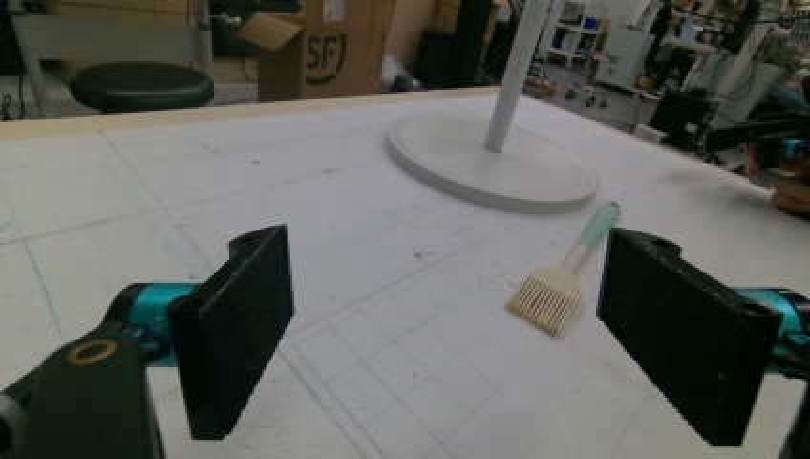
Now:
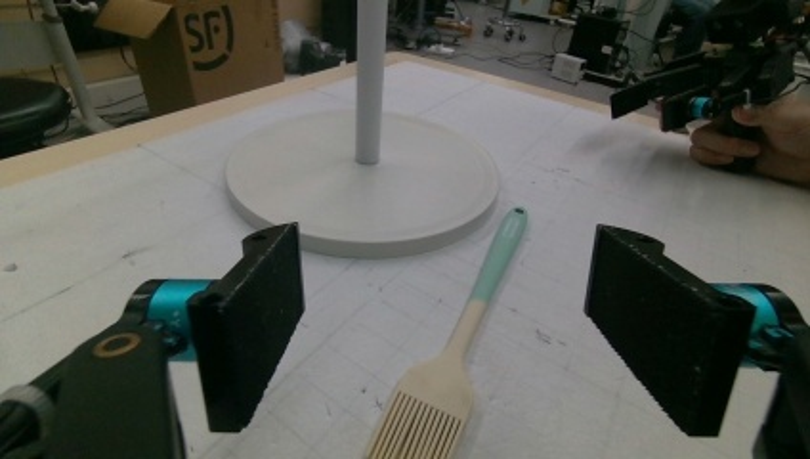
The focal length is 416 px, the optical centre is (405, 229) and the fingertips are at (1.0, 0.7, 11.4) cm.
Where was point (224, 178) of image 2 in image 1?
[386, 140]
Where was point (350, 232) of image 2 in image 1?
[485, 187]
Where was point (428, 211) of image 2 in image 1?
[543, 187]
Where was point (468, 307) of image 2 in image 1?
[575, 248]
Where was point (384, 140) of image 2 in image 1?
[504, 140]
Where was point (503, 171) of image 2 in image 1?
[600, 178]
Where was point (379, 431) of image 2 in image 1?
[515, 294]
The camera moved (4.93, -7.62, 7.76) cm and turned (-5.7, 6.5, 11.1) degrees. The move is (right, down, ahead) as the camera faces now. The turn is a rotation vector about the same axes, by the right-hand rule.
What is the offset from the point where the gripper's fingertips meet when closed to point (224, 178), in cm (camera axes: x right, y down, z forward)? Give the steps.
Match in image 1: (386, 140)
Lens distortion: small
Without the rotation = (386, 140) rotated by (5.7, -6.5, -11.1) degrees = (316, 105)
Disparity in x = 316 − 224 = 92 px
Pixels from centre = 316 − 405 = -89 px
Depth = (focal length × move right − pixels from centre × move ahead) / disparity = (416 × 4.93 − (-89) × 7.76) / 92 = (2050.88 − (-690.64)) / 92 = 2741.52 / 92 = 29.8 cm
Right of the camera = (x − centre x) × depth / focal length = (224 − 405) × 29.8 / 416 = -13.0 cm
Down from the camera = (y − centre y) × depth / focal length = (178 − 229) × 29.8 / 416 = -3.7 cm
From the fingertips = (right, down, depth) − fingertips = (-13.0, -3.7, 29.8) − (1.0, 0.7, 11.4) = (-14.0, -4.4, 18.4) cm
Between the fingers? no
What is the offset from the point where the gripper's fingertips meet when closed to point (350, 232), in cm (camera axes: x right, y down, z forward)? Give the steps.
Match in image 1: (485, 187)
Lens distortion: small
Without the rotation = (485, 187) rotated by (5.7, -6.5, -11.1) degrees = (425, 136)
Disparity in y = 136 − 232 = -96 px
Pixels from centre = 136 − 229 = -93 px
Depth = (focal length × move down − pixels from centre × move ahead) / disparity = (416 × (-7.62) − (-93) × 7.76) / (-96) = (-3169.92 − (-721.68)) / (-96) = -2448.24 / (-96) = 25.5 cm
Right of the camera = (x − centre x) × depth / focal length = (350 − 405) × 25.5 / 416 = -3.4 cm
Down from the camera = (y − centre y) × depth / focal length = (232 − 229) × 25.5 / 416 = 0.2 cm
From the fingertips = (right, down, depth) − fingertips = (-3.4, 0.2, 25.5) − (1.0, 0.7, 11.4) = (-4.4, -0.5, 14.1) cm
Between the fingers? no
